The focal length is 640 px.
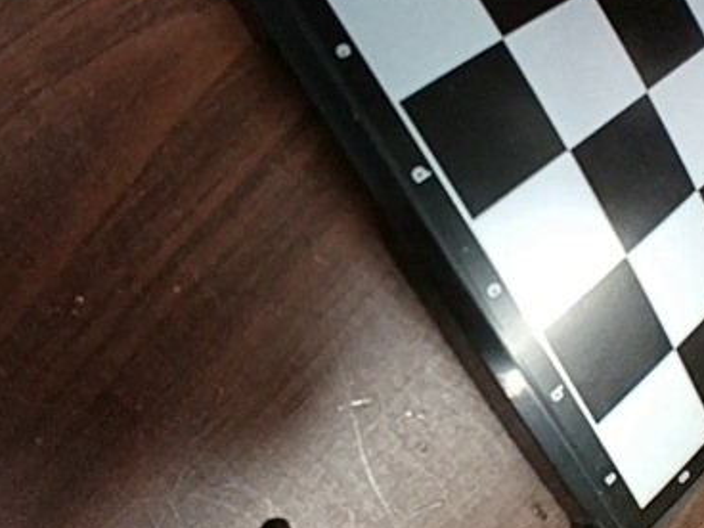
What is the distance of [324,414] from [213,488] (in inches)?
1.28

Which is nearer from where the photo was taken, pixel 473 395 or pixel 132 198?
pixel 132 198

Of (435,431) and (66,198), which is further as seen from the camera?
(435,431)

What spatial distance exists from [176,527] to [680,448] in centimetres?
13.5

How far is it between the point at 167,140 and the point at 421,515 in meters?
0.112

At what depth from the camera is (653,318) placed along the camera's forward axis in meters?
0.155

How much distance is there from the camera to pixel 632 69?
151 millimetres

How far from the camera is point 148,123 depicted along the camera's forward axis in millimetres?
140

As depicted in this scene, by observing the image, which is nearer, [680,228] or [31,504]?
[31,504]

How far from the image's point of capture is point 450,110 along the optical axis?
14.0 centimetres

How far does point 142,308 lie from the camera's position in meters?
0.141

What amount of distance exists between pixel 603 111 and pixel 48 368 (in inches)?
5.78

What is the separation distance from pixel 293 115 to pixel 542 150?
0.059m

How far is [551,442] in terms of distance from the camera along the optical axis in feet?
0.490

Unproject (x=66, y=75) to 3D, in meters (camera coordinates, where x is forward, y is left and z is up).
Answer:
(0.135, 0.067, 0.042)

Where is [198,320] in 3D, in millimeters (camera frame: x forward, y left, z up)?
(144, 35, -13)

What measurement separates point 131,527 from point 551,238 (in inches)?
4.82

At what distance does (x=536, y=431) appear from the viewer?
148 millimetres

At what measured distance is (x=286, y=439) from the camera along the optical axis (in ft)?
0.490

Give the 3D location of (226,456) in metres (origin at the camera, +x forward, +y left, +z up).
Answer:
(0.146, 0.030, -0.045)

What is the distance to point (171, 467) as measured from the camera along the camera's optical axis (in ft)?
0.469
